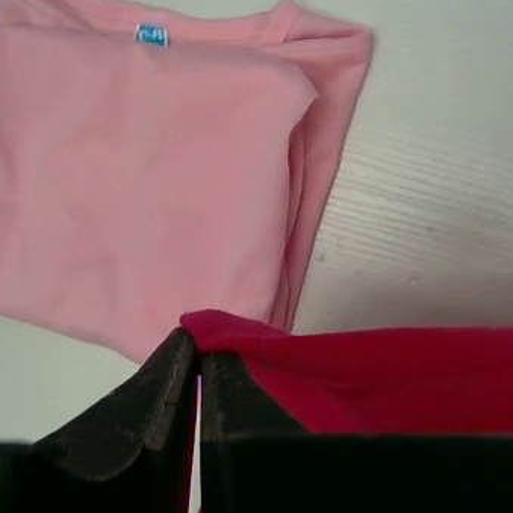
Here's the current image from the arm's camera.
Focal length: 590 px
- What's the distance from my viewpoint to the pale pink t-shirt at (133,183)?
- 35.5 centimeters.
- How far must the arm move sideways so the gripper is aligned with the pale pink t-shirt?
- Left 5.0 centimeters.
